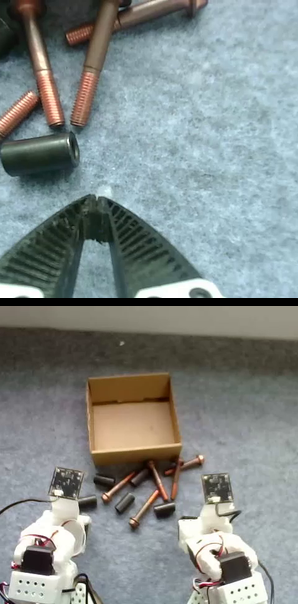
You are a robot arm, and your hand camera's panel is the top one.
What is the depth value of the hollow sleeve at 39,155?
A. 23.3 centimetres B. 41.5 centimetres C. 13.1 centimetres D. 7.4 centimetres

C.

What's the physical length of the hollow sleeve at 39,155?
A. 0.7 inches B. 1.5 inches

B.

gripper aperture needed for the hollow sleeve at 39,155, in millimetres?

17 millimetres

